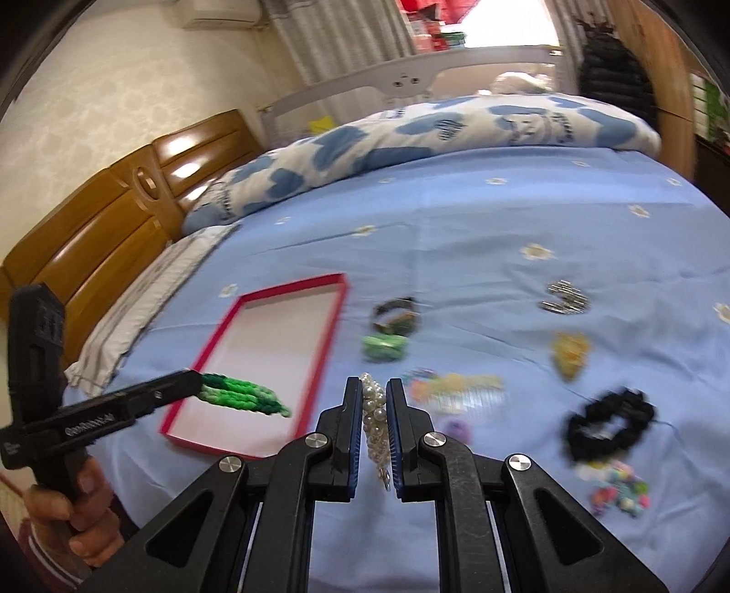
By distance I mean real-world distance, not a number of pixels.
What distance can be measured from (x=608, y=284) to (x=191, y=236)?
117.2 cm

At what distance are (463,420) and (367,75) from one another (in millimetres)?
1711

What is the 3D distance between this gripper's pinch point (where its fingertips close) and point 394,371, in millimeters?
159

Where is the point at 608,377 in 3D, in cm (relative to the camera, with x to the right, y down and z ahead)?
(22.1, 6.0, 18.7)

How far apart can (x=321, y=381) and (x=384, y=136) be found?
32.45 inches

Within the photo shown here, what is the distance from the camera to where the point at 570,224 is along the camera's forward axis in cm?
37.4

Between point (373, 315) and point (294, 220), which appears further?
point (294, 220)

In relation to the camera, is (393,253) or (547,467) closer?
(547,467)

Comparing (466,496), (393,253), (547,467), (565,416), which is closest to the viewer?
(466,496)

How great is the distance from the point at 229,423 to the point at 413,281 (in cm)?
30.5

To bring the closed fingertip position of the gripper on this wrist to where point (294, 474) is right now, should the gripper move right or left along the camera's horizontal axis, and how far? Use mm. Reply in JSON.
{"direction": "left", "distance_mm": 20}

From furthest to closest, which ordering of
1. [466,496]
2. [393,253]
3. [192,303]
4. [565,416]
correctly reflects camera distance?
[192,303] > [393,253] > [565,416] > [466,496]

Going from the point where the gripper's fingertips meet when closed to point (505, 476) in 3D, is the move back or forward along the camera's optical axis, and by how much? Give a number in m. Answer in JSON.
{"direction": "back", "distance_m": 0.069}

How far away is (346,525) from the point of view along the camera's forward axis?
172 millimetres

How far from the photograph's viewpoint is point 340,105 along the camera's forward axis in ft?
4.355

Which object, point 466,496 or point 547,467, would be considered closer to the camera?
point 466,496

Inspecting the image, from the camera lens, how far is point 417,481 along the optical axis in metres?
0.065

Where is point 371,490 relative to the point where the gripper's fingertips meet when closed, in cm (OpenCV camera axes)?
(-0.1, 10.5, 6.4)

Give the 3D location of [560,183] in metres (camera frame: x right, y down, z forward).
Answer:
(0.434, -0.299, 0.488)

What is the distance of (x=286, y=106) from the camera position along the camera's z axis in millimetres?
1372

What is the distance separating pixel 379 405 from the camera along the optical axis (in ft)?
0.404

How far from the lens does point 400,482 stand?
0.066 meters

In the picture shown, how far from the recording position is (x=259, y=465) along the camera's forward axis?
68 mm

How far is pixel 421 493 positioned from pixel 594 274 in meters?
0.373

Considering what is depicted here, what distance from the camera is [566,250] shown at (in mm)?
335

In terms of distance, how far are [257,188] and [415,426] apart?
1.063 meters

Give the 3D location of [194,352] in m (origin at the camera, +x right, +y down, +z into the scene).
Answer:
(-0.315, 0.070, 0.427)
